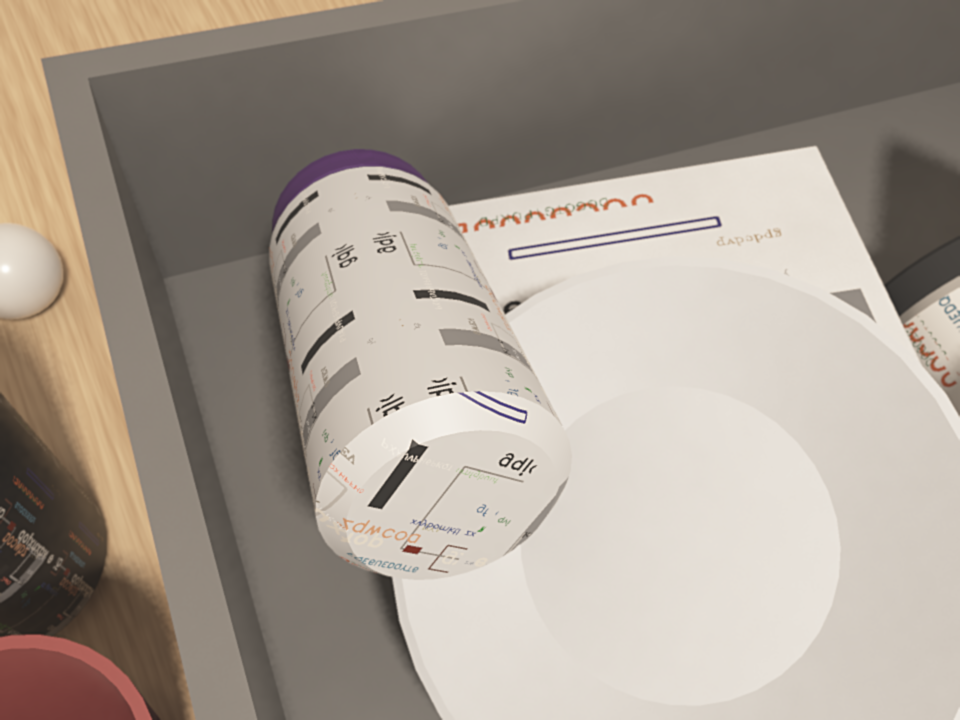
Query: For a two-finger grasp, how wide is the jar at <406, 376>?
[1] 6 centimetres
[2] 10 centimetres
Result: 1
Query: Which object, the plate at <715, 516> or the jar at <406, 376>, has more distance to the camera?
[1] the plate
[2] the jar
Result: 1
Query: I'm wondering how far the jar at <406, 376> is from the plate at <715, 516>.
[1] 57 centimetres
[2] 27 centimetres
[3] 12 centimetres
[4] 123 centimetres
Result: 3
